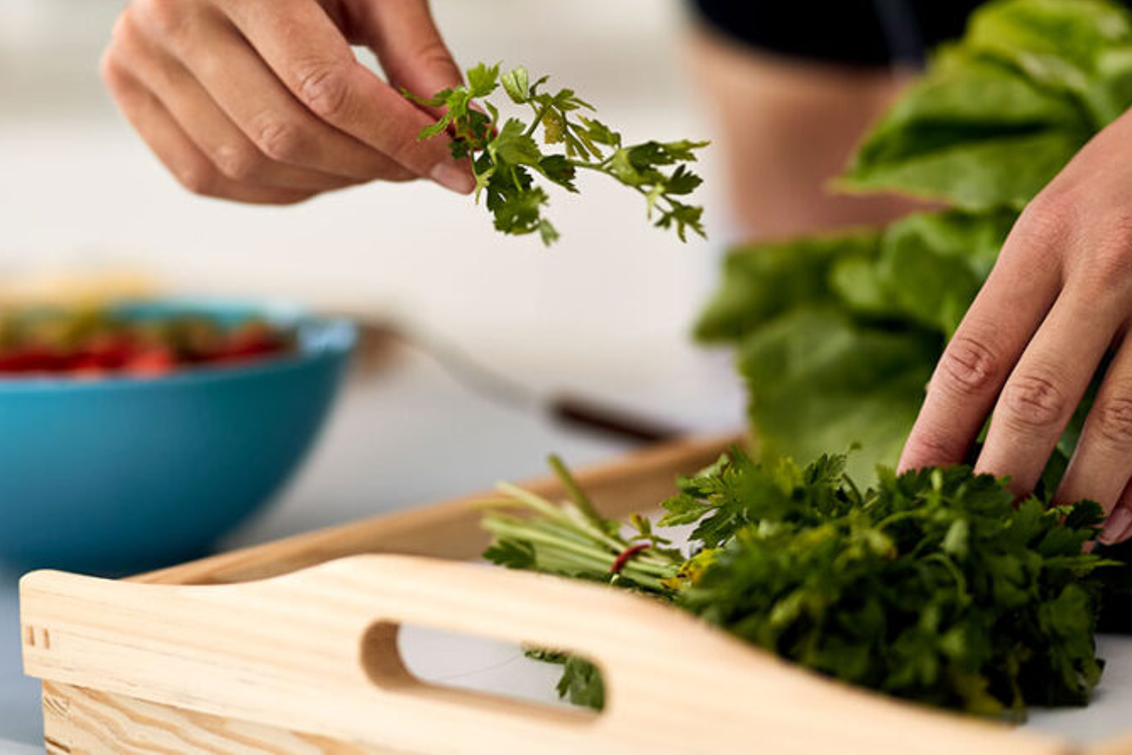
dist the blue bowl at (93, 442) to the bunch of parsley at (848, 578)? 13.6 inches
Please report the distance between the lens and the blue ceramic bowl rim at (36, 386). 40.4 inches
